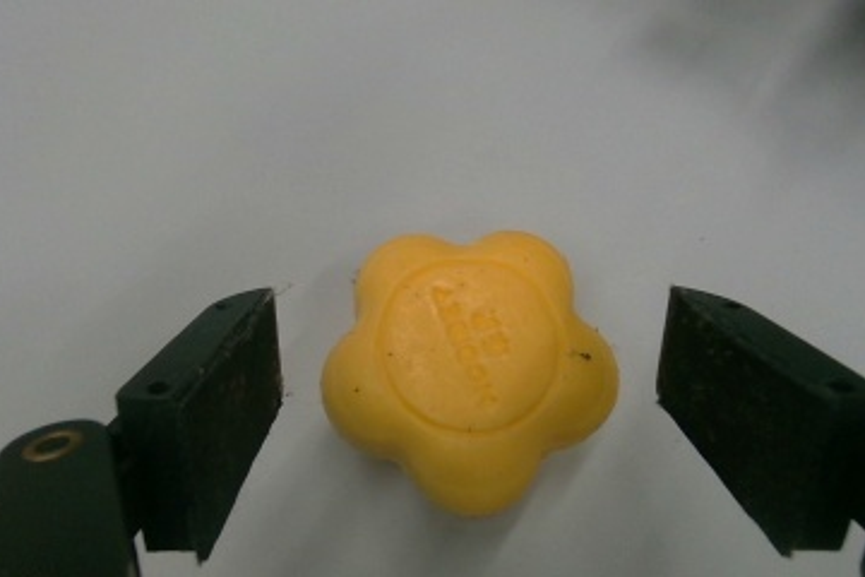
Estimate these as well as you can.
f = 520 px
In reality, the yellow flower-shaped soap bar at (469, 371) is 2.4 inches wide.
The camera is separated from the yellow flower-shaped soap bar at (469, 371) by 4.2 inches.
